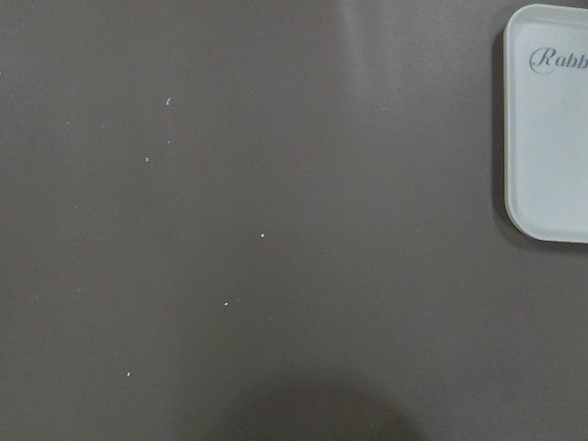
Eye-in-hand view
[request] How much distance separates the camera from the surface at column 23, row 76 in centimeters?
[reply] ~36.4 centimeters
[request] camera to the surface at column 204, row 415 distance pls
Use centimeters.
[reply] ~33.9 centimeters
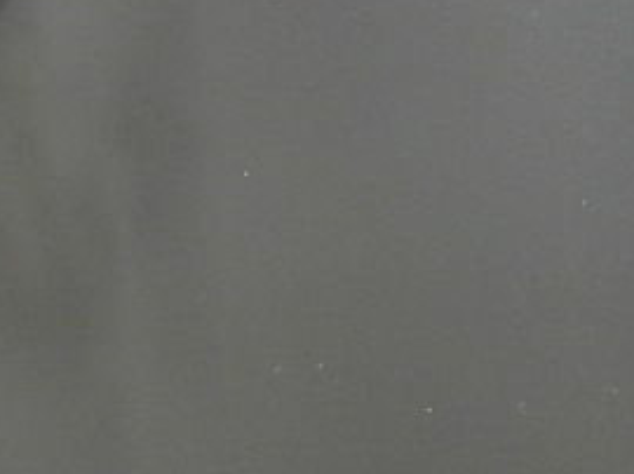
[request] How much distance separates the camera from the surface at column 118, row 212 in centimeters?
[reply] ~40.5 centimeters
[request] camera to the surface at column 153, row 45 distance pls
Use centimeters.
[reply] ~41.5 centimeters
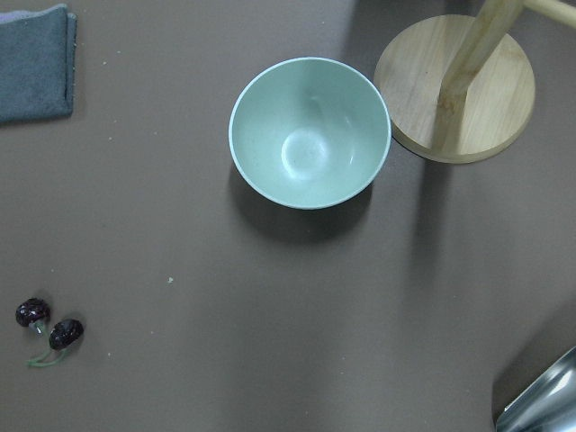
[request] How much distance separates the camera from the surface at column 252, row 71 in centimeters?
[reply] ~42.0 centimeters
[request] camera to the surface at column 427, row 41 distance pls
Use centimeters.
[reply] ~40.1 centimeters
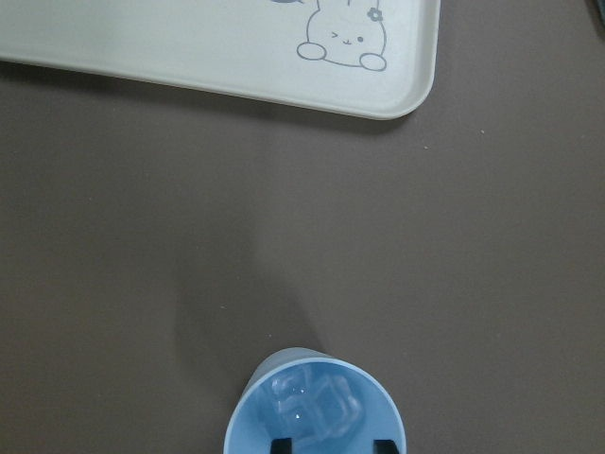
[request] How much distance separates the camera from the surface at column 422, row 393 in centimeters?
[reply] ~27.2 centimeters
[request] camera to the surface at column 271, row 103 distance pls
Use centimeters.
[reply] ~27.9 centimeters
